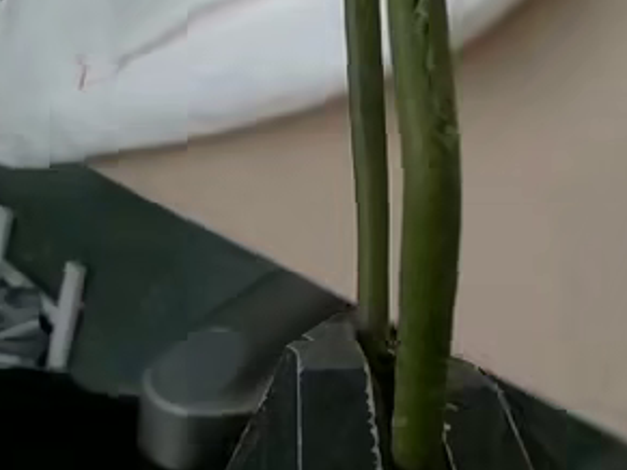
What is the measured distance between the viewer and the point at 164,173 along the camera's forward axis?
0.286 meters

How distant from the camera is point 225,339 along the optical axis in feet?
1.675

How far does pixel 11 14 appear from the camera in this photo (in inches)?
14.28

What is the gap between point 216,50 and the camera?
0.806 ft

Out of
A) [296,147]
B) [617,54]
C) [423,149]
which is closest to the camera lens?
[423,149]

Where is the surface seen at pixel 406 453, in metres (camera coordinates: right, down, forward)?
(0.007, 0.017, 0.065)

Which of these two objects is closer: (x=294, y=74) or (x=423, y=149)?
(x=423, y=149)

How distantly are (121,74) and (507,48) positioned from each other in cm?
14.3

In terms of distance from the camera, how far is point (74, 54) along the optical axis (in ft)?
1.039

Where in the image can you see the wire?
(406, 111)

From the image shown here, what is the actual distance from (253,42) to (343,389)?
0.573ft

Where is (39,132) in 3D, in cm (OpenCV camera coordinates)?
(-10.4, -3.9, 32.6)

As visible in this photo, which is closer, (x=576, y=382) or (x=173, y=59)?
(x=576, y=382)

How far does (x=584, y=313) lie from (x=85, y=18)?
0.219 m

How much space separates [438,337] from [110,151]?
24.9 centimetres

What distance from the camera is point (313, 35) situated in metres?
0.216

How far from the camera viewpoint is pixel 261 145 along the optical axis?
0.251 m

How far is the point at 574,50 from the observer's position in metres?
0.179
